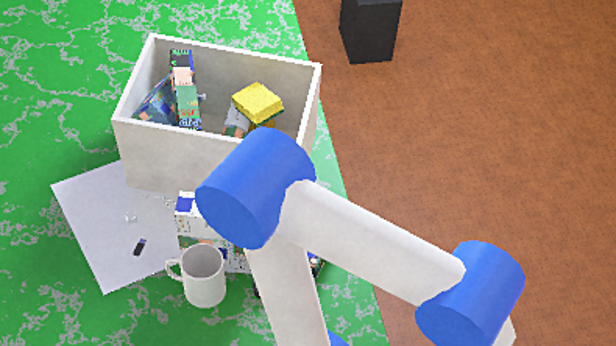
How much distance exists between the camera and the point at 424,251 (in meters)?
0.965

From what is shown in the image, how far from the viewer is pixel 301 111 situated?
1783mm

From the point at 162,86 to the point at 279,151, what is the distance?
29.58 inches

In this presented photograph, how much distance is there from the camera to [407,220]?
261.5cm

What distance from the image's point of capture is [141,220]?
1.657 meters

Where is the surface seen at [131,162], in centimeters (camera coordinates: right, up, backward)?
(-37.4, 1.9, -164.0)

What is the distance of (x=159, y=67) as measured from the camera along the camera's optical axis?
1.763 metres

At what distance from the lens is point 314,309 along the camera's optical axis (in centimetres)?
113.1

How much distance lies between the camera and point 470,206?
105.01 inches

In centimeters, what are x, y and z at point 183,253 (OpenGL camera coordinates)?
(-24.3, -15.8, -148.0)

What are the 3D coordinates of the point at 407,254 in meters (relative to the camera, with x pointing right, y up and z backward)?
(0.128, -0.105, -0.955)

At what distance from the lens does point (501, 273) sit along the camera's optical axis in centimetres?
96.9

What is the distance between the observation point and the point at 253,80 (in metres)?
1.735
